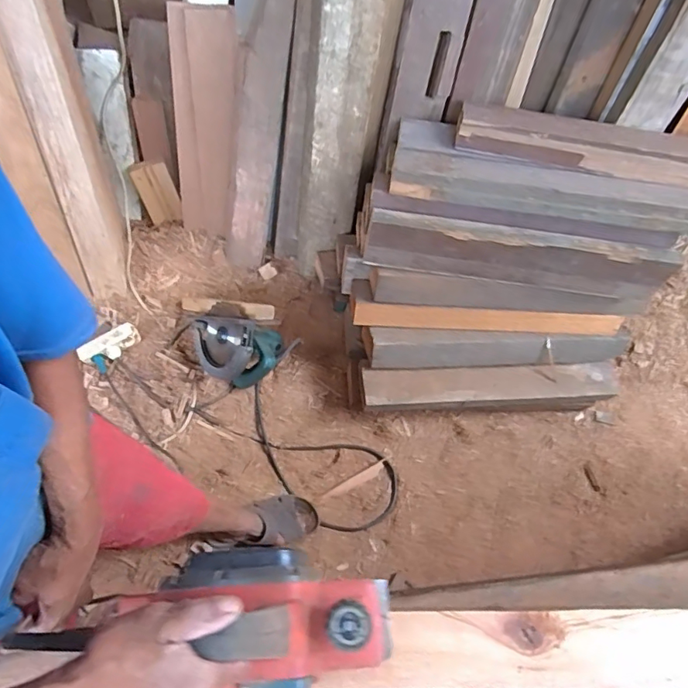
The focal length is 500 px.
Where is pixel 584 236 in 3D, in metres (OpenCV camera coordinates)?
(0.519, -0.230, 1.133)

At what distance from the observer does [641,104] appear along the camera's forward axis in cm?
118.5

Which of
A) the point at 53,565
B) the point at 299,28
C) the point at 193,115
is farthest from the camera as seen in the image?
the point at 193,115

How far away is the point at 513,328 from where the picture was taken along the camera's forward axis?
50.11 inches

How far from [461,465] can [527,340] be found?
0.366 meters

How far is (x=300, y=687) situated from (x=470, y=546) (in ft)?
3.099

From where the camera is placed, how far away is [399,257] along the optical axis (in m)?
1.151

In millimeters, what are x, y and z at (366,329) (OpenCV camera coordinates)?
(54, -35, 1261)

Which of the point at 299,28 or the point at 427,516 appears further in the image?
the point at 427,516

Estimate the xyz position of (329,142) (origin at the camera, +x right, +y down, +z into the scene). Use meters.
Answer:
(-0.038, -0.481, 1.238)

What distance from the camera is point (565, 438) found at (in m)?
1.393

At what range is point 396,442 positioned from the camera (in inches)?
52.34

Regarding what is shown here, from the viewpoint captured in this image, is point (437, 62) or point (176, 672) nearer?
point (176, 672)

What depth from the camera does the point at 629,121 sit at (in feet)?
3.974

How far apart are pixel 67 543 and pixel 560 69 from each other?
4.617 ft

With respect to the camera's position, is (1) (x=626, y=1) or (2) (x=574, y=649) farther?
(1) (x=626, y=1)

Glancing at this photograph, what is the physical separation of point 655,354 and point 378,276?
91.4 centimetres

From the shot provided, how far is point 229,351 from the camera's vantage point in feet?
4.124

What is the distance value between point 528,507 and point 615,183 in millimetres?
802

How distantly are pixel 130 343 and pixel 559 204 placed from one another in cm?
109.5

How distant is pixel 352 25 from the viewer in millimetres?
1066

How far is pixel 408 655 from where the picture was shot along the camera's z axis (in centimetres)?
49.4

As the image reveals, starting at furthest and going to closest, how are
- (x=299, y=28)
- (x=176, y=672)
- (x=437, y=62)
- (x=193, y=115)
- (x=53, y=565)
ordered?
(x=193, y=115), (x=437, y=62), (x=299, y=28), (x=53, y=565), (x=176, y=672)
